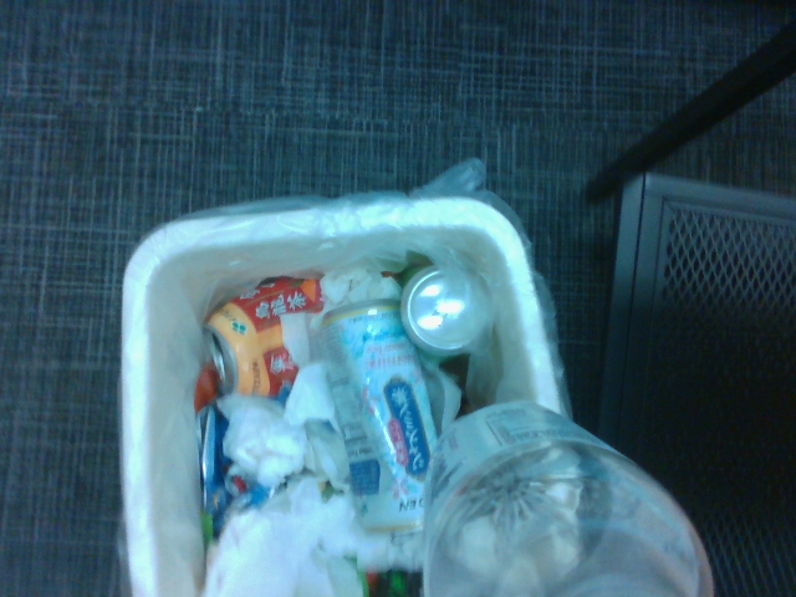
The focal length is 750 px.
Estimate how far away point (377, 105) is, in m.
0.840
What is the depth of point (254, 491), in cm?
51.9
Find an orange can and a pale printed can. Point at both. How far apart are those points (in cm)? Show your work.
Orange can: at (250, 355), depth ~ 50.7 cm
Pale printed can: at (379, 392), depth ~ 48.1 cm
Gap across the image ~ 9.0 cm
Depth gap = 50.7 - 48.1 = 2.6 cm
Distance = sqrt(gap across the image**2 + depth gap**2) = sqrt(9.0**2 + 2.6**2) = 9.4 cm
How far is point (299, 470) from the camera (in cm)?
51.5
